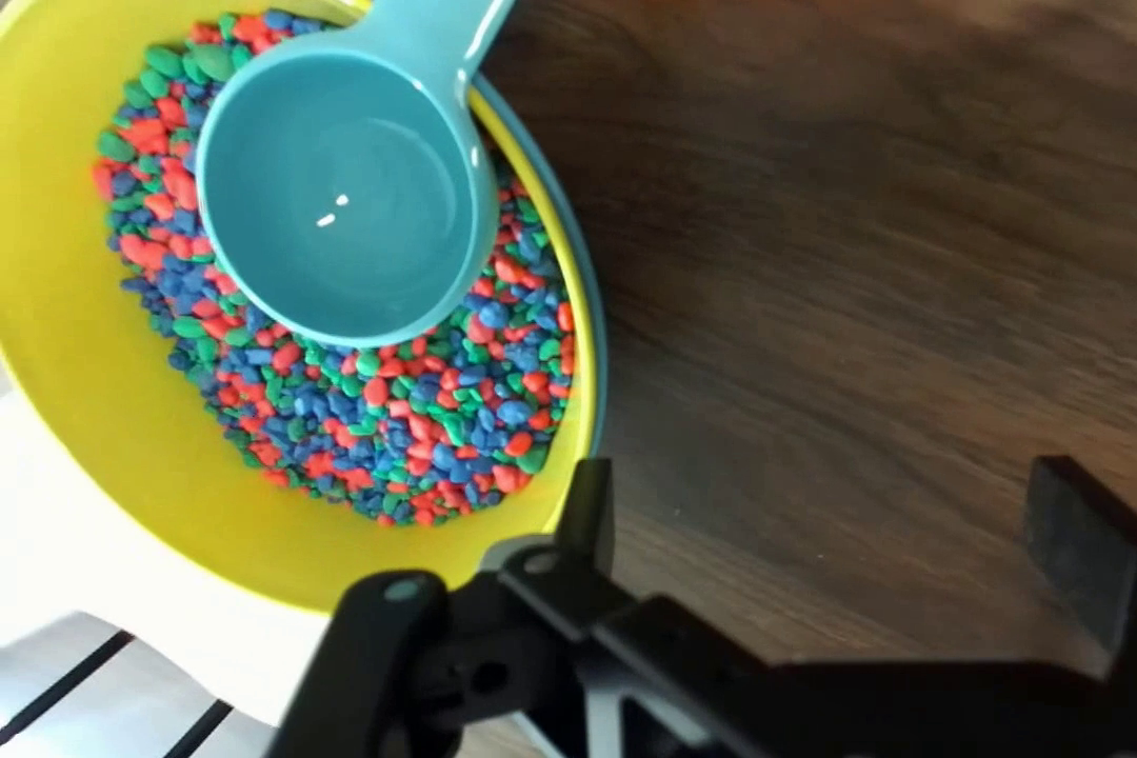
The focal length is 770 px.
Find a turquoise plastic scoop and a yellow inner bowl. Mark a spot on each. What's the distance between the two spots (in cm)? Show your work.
Turquoise plastic scoop: pixel (343, 166), depth ~ 17.9 cm
Yellow inner bowl: pixel (278, 540), depth ~ 24.0 cm
Offset across the image ~ 11.0 cm
Depth offset = 24.0 - 17.9 = 6.1 cm
Total distance = sqrt(offset across the image**2 + depth offset**2) = sqrt(11.0**2 + 6.1**2) = 12.6 cm
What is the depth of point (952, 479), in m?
0.243
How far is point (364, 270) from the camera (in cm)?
18.4
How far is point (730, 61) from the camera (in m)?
0.210
